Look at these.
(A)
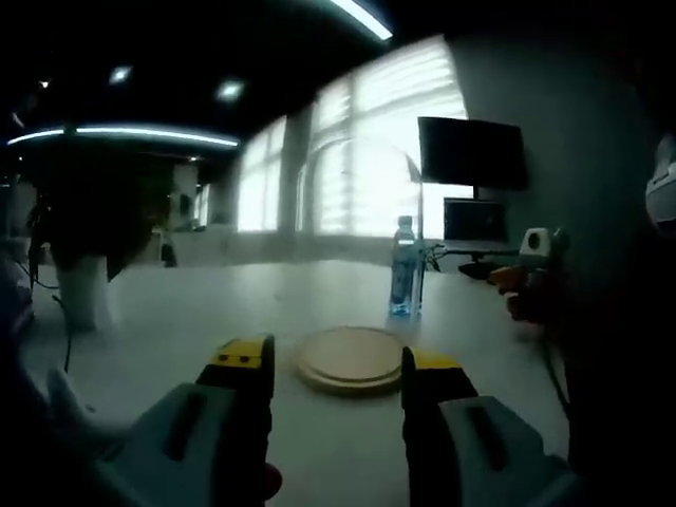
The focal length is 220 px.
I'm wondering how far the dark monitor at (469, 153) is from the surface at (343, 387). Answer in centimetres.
119.4
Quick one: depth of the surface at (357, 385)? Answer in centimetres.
20.2
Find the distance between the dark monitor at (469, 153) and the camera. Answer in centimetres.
95.9
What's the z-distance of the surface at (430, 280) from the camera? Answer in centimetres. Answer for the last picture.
83.0
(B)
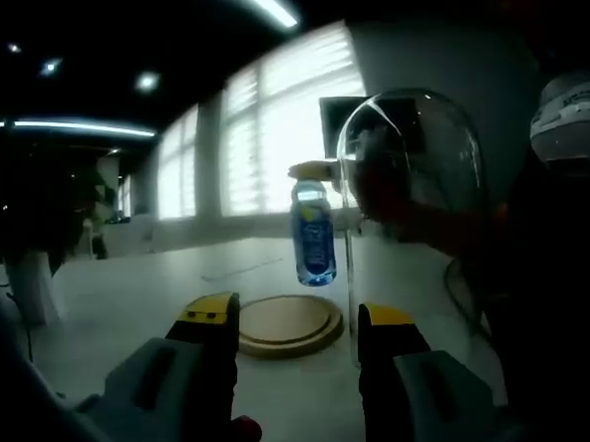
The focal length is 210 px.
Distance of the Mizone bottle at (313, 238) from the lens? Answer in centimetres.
35.5
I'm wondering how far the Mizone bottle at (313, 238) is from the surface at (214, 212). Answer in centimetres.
251.2
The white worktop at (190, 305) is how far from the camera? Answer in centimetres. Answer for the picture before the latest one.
40.8
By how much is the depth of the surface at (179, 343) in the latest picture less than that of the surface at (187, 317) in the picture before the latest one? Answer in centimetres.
28.4
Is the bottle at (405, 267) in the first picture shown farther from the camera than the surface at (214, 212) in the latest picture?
No
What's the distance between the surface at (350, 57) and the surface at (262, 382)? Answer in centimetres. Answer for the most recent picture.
212.0
